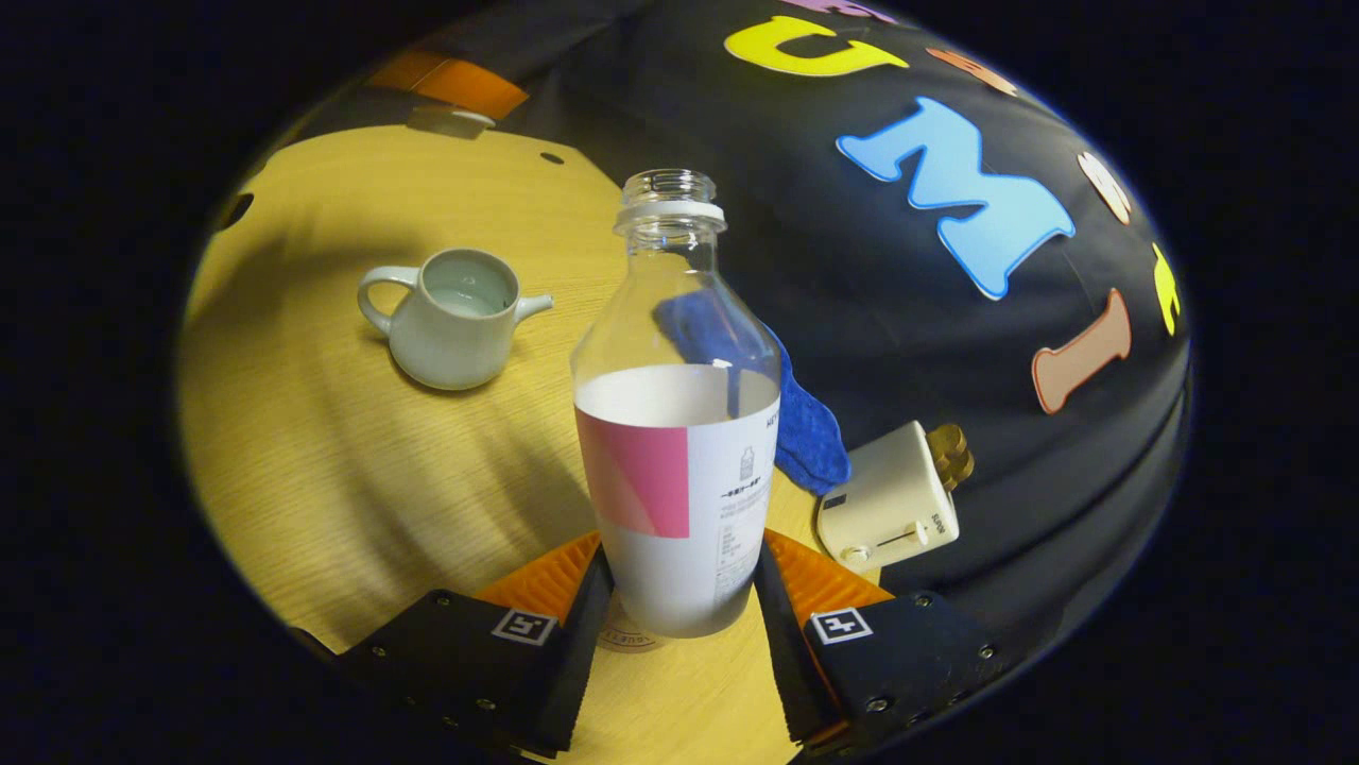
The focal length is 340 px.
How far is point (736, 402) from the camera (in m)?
0.074
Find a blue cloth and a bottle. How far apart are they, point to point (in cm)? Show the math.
Blue cloth: pixel (809, 455), depth ≈ 35.3 cm
Bottle: pixel (676, 352), depth ≈ 7.2 cm
Gap across the image ≈ 16.7 cm
Depth gap = 35.3 - 7.2 = 28.1 cm
Distance = sqrt(gap across the image^2 + depth gap^2) = sqrt(16.7^2 + 28.1^2) = 32.7 cm
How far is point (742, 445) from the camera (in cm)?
7.6
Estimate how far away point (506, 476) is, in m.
0.183
